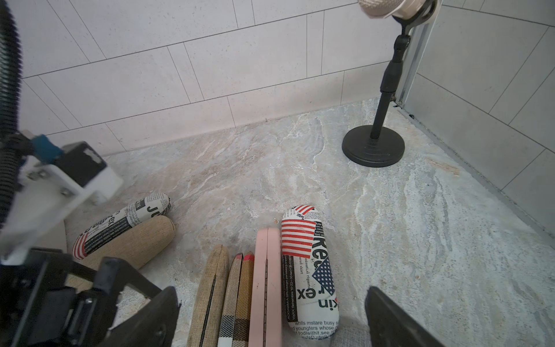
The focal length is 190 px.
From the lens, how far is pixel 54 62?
430 mm

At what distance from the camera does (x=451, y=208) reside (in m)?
0.298

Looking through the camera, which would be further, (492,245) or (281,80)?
(281,80)

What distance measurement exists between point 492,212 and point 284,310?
33.0cm

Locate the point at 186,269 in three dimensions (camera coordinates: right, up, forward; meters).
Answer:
(-0.128, -0.124, 0.304)

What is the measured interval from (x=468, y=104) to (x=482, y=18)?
13.0 cm

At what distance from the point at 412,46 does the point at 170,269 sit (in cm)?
66.9

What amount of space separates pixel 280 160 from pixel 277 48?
0.807 feet

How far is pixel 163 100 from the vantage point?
500 mm

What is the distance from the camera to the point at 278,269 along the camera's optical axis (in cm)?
21.4

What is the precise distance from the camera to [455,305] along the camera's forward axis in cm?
22.5

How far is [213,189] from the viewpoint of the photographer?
15.88 inches

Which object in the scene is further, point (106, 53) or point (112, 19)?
point (106, 53)

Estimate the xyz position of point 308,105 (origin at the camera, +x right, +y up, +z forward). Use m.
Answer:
(0.113, 0.206, 0.551)

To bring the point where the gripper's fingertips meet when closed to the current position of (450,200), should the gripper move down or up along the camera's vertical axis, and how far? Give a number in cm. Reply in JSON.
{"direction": "up", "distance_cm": 2.7}

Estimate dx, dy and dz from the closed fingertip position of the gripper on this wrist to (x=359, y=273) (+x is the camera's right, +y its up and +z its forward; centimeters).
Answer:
(12.1, -6.0, 16.6)

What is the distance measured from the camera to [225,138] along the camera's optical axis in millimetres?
513

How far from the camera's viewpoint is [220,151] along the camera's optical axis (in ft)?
1.574

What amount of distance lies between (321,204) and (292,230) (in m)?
0.086

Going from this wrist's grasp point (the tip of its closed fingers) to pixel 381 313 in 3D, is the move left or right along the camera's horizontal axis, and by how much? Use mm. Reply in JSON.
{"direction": "right", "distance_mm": 47}

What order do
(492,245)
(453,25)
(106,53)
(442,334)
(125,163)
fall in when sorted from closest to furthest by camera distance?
(442,334) < (492,245) < (453,25) < (106,53) < (125,163)

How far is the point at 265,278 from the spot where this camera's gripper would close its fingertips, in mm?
121

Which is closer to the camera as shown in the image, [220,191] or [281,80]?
[220,191]

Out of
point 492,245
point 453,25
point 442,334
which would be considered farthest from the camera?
point 453,25

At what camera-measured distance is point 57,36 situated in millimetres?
403

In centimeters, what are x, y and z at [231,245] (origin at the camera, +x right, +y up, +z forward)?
(-6.1, -9.4, 31.7)

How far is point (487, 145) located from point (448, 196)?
15.4cm
